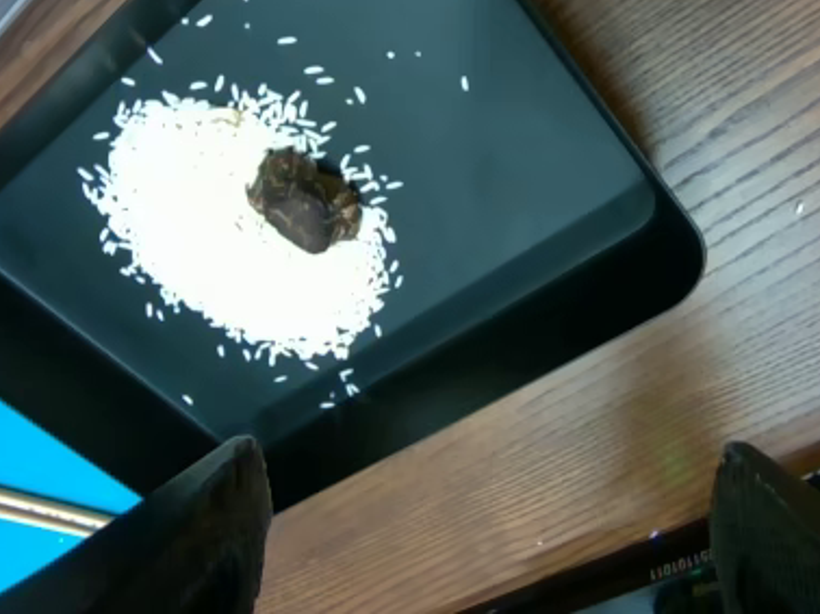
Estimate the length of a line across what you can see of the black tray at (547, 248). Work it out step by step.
Real size ~ 20.2 cm
Edges: (108, 22), (411, 442)
Size in the image = sqrt((411 - 108)**2 + (442 - 22)**2) = 518 px
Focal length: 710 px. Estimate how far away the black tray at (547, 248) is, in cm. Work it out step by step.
Distance from the camera = focal length * real size / size in the image = 710 * 20.2 / 518 = 27.7 cm
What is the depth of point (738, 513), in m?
0.085
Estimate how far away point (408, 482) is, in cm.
36.8
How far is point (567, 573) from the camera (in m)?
0.383
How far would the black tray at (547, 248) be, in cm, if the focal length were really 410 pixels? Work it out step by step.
Distance from the camera = focal length * real size / size in the image = 410 * 20.2 / 518 = 16.0 cm
